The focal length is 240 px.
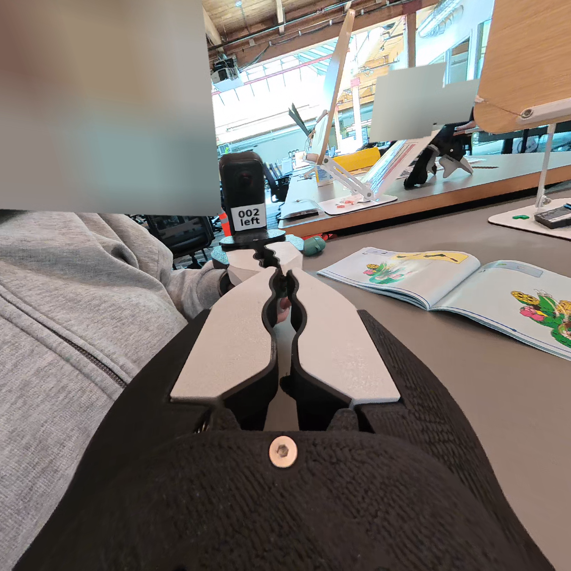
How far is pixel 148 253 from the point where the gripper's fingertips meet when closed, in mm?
251

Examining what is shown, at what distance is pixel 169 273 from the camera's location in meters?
0.371

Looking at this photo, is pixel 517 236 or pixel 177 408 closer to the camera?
pixel 177 408

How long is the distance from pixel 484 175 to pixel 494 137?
8.268 ft

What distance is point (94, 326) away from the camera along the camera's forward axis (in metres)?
0.158

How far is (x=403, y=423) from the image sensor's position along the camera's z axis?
2.31 inches

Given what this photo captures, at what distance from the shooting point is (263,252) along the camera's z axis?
0.248m

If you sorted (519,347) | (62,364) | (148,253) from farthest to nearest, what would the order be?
1. (148,253)
2. (519,347)
3. (62,364)

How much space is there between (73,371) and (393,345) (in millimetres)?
161

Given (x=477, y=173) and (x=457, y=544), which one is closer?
(x=457, y=544)

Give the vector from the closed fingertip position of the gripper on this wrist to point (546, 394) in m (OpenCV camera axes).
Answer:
(0.184, 0.085, 0.024)

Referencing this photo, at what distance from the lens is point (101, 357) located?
142mm

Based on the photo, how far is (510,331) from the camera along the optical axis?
0.704ft

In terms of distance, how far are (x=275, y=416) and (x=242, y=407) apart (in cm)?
15.5

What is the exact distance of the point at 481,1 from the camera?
433.7 cm

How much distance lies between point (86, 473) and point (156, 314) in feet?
0.599

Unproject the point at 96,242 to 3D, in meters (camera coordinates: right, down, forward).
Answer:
(-0.152, -0.035, 0.193)

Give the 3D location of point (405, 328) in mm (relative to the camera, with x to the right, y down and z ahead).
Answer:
(130, 47, 258)

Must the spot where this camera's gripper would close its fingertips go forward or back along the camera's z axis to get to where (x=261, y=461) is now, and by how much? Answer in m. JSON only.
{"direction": "back", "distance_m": 0.096}

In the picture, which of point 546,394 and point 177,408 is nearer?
point 177,408

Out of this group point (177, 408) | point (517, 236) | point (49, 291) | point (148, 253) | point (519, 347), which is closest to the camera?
point (177, 408)

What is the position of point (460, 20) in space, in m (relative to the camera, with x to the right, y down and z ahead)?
(3.463, -5.248, 4.748)

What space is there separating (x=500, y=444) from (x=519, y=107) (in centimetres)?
47.8

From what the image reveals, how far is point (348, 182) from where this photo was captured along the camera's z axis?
571mm

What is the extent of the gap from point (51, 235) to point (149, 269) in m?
0.147

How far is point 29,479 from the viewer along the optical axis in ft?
0.323

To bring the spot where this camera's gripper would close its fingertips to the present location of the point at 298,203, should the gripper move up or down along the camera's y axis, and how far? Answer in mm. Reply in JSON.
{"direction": "up", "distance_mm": 250}
